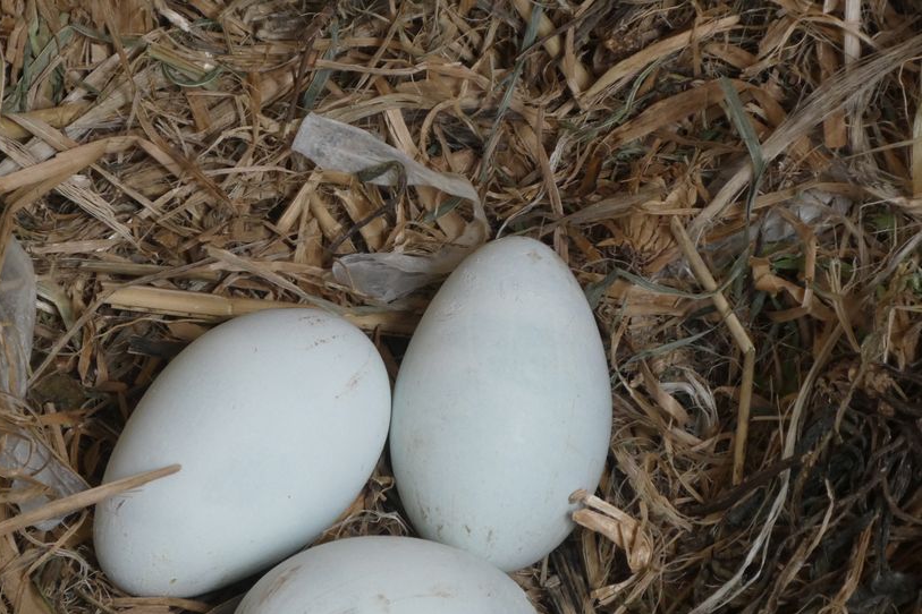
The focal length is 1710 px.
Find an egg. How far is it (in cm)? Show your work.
Location: (501, 407)
Opposite edges: (483, 556), (522, 237)
Span in pixels = √((522 − 483)² + (556 − 237)²) = 321 px
True span ≈ 6.5 cm
Depth = focal length × true span ÷ span in pixels = 1710 × 6.5 ÷ 321 = 34.6 cm
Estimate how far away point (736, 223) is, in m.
0.367
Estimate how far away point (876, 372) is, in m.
0.333
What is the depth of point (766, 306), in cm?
36.6
